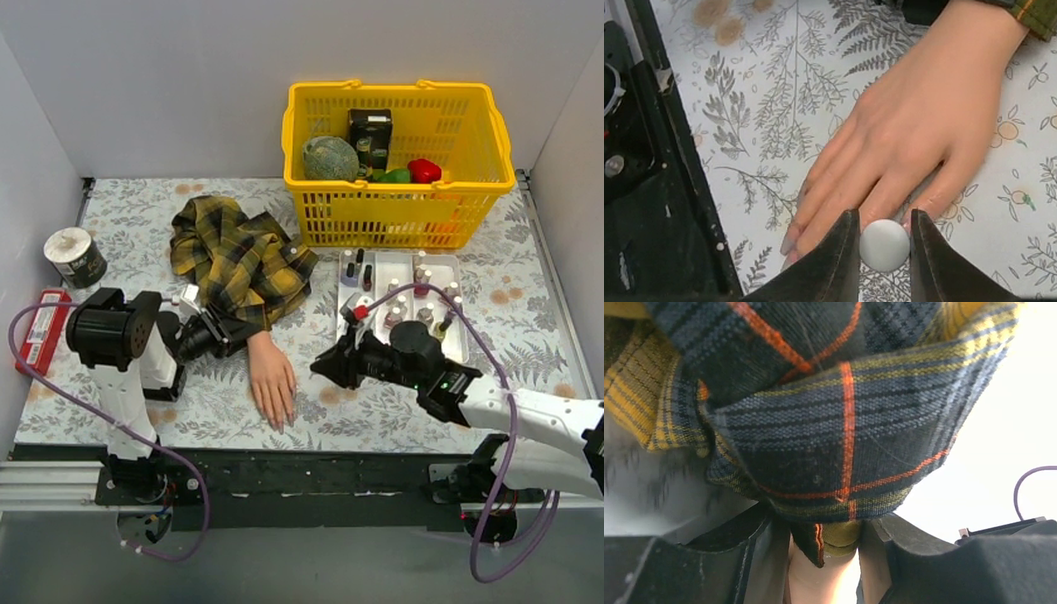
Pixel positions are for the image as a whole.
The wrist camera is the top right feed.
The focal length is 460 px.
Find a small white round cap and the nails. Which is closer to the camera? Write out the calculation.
Small white round cap: at (885, 243), depth ≈ 13.3 cm
Nails: at (790, 242), depth ≈ 29.1 cm
Depths: 13.3 < 29.1
Closer to the camera: small white round cap
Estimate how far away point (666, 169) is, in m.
0.36
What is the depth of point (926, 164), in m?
0.26
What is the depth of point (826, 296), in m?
0.08
